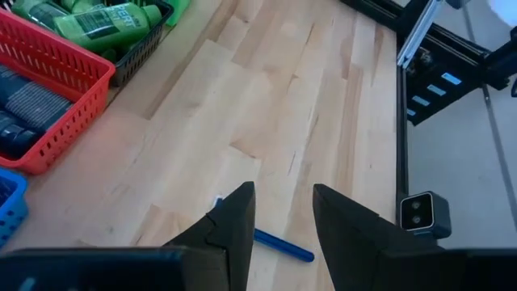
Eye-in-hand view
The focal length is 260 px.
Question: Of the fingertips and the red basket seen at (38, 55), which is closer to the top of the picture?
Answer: The red basket seen at (38, 55) is nearer the top of the picture than the fingertips.

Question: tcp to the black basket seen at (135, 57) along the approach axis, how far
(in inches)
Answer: Approximately 7.2 inches.

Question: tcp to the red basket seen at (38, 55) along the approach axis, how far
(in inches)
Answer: Approximately 6.2 inches.

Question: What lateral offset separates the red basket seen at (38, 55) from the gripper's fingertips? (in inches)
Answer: I'd say 8.5 inches to the left.

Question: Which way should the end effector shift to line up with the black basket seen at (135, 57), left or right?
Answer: Left, that's it.

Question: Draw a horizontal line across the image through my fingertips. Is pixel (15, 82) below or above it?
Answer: In the image, pixel (15, 82) is above the fingertips.

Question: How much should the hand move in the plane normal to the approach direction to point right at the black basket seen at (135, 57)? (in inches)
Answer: You'd move 5.5 inches to the left and 2.0 inches up.

